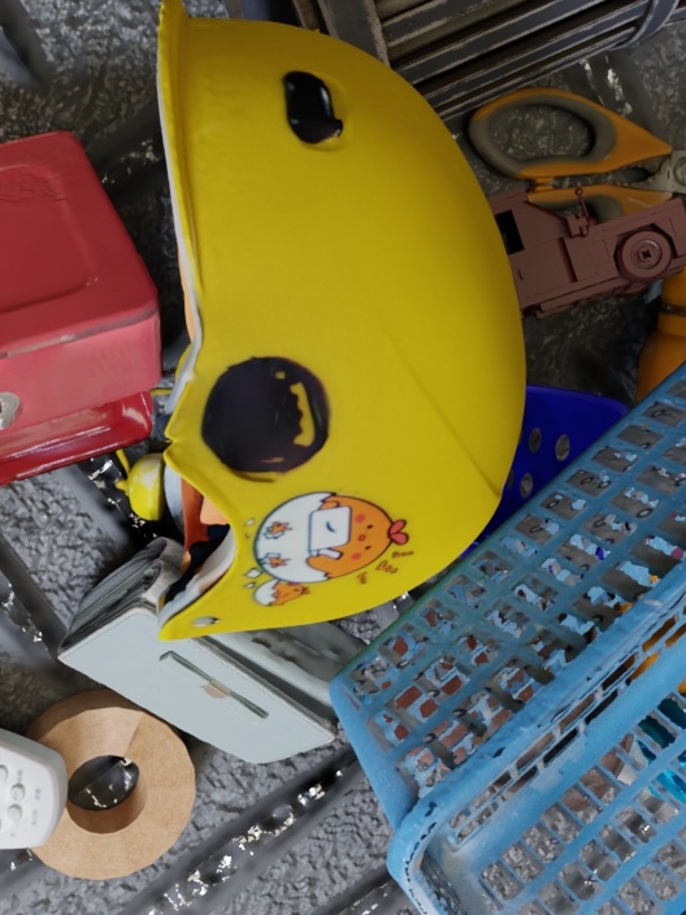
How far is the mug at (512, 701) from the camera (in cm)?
63.3
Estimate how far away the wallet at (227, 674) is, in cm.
58.8
